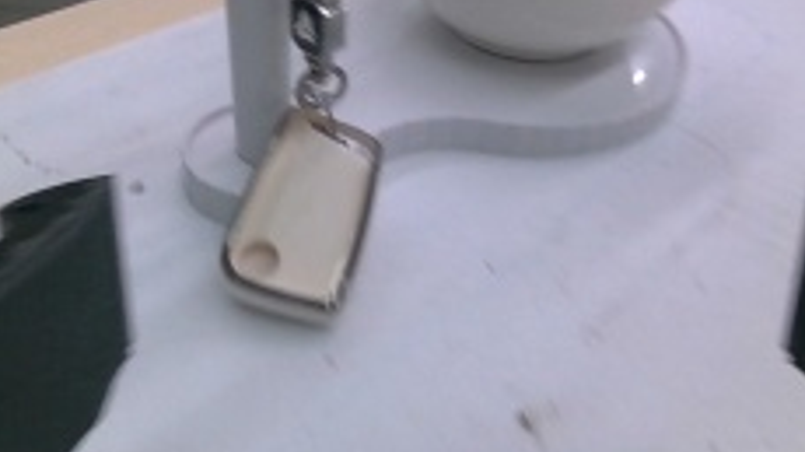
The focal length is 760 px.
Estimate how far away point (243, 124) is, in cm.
26.1
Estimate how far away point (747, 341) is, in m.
0.239
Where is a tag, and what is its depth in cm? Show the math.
Pixel: (306, 215)
Opposite edges: (246, 193), (361, 236)
Apparent size = √((361 - 246)² + (236 - 193)²) = 123 px
True size ≈ 3.9 cm
Distance = focal length · true size / apparent size = 760 · 3.9 / 123 = 24.1 cm
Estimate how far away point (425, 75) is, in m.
0.320
